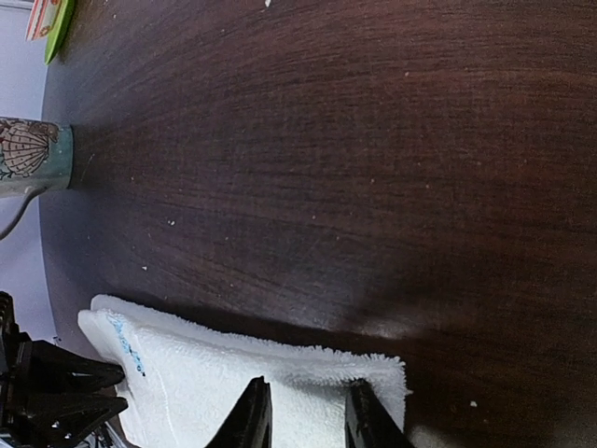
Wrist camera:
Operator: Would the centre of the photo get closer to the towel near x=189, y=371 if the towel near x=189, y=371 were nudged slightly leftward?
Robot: No.
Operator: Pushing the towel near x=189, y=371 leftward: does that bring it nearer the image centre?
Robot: No.
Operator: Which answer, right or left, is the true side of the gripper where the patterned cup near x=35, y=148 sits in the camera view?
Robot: Left.
